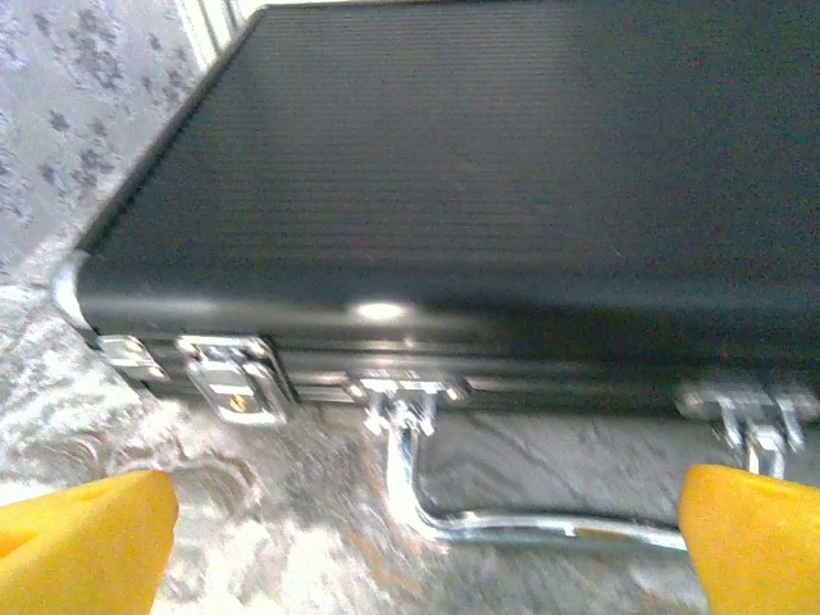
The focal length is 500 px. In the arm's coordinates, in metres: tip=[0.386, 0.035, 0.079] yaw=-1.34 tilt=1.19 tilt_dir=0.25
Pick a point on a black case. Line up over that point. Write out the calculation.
Black case: at (486, 192)
Going straight down, the gripper lands at: (434, 586)
Offset right in the picture ≈ 0.019 m
Offset up in the picture ≈ 0.086 m
Picture right, in the arm's axes = (cos(yaw), sin(yaw)) = (cos(-1.34), sin(-1.34)) = (0.229, -0.973)
Picture up, in the arm's axes = (-sin(yaw), cos(yaw)) = (0.973, 0.229)
Move = offset right × picture right + offset up × picture up = 0.019 × (0.229, -0.973) + 0.086 × (0.973, 0.229) = (0.088, 0.001) m
Target = tip + move = (0.386, 0.035) + (0.088, 0.001) = (0.474, 0.036) m
Distance to move = √(0.088² + 0.001²) = 0.088 m
Lined up before the move (within 0.02 m)? 0.088 ≥ 0.02, so no
